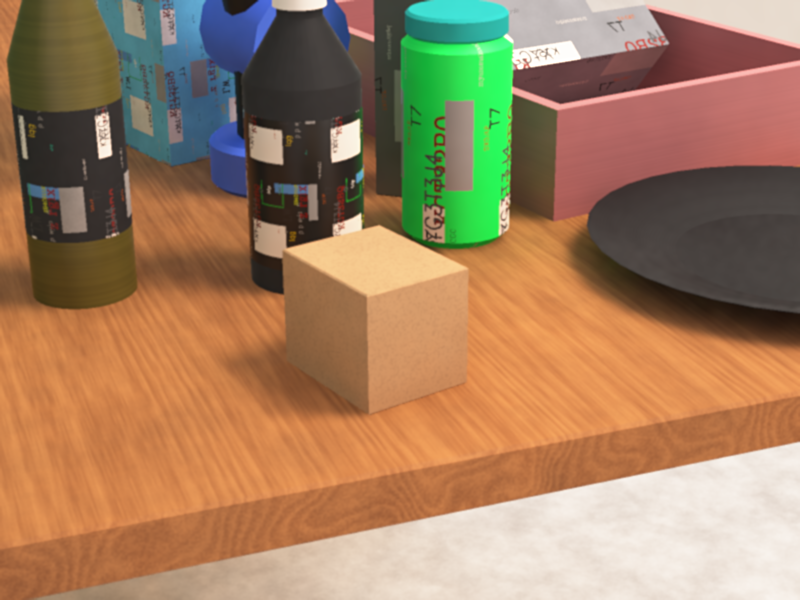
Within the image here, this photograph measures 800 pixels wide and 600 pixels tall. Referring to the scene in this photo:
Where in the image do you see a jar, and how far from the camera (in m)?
(456, 122), 0.874 m

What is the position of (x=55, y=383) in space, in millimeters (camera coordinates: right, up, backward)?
(-174, -42, -741)

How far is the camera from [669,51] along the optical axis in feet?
3.930

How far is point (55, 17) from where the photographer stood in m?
0.773

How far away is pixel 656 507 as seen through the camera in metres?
2.312

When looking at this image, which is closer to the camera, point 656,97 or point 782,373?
point 782,373

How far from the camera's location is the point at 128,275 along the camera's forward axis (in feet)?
2.759

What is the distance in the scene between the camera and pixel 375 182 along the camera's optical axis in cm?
103.4

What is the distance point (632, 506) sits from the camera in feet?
7.598

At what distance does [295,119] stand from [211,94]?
28.5 centimetres

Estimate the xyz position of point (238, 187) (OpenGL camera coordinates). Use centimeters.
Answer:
(-11.0, 7.7, -99.9)

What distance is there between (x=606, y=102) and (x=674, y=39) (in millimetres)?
272

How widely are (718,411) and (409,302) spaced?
160mm

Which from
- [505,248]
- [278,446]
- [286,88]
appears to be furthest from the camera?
[505,248]

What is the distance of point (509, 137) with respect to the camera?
0.903 meters

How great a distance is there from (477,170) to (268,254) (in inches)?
5.56

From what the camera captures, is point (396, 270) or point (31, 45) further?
point (31, 45)

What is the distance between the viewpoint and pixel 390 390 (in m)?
0.709
